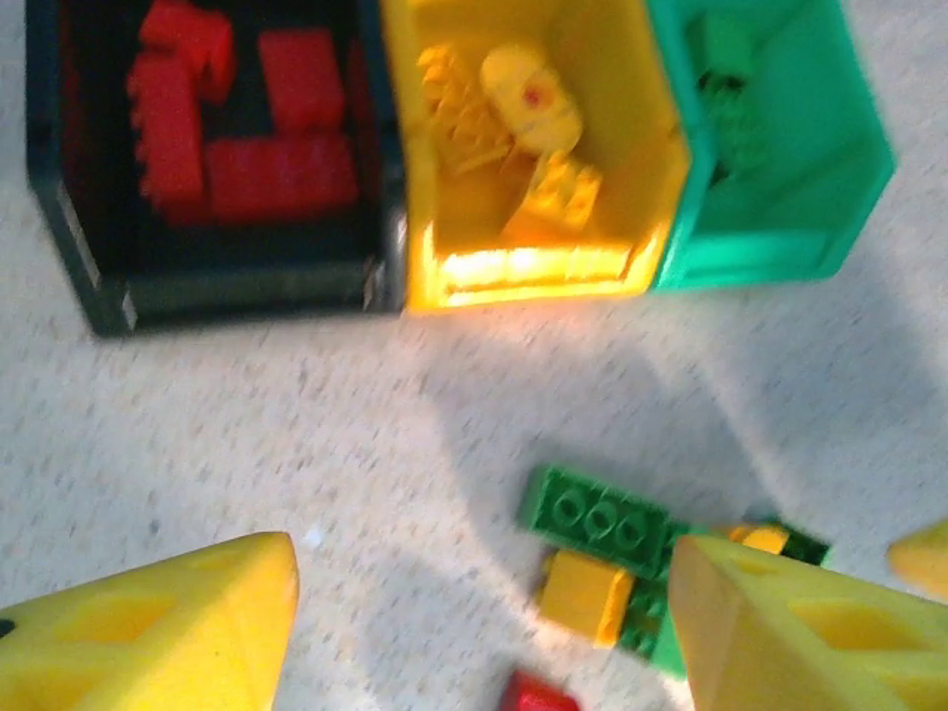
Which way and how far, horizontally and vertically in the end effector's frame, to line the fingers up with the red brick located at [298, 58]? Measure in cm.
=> 8.5cm to the left, 7.5cm up.
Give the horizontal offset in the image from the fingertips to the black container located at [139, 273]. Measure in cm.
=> 12.8cm to the left.
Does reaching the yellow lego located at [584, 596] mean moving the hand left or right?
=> Right.
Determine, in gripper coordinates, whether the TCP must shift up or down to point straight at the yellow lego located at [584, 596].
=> Down.
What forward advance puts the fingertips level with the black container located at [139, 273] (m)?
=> 0.134m.
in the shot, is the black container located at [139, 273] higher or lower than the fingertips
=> Higher.
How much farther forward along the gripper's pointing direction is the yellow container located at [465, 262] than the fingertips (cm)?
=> 16.8cm.
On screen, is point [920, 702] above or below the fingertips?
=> Below.
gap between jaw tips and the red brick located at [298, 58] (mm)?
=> 250mm.
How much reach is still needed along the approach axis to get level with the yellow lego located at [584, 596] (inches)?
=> 4.2in.
